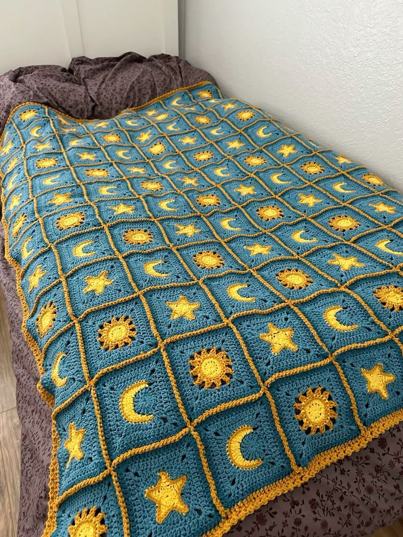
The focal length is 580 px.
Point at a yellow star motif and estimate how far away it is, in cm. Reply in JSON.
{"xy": [167, 496], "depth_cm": 91.1}
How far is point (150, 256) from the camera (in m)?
1.295
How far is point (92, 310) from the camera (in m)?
1.133
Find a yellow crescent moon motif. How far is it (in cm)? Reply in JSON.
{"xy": [237, 449], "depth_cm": 95.9}
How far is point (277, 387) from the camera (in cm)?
101.2
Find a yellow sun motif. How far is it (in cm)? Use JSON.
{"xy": [315, 410], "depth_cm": 100.2}
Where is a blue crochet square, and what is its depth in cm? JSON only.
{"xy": [243, 450], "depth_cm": 96.0}
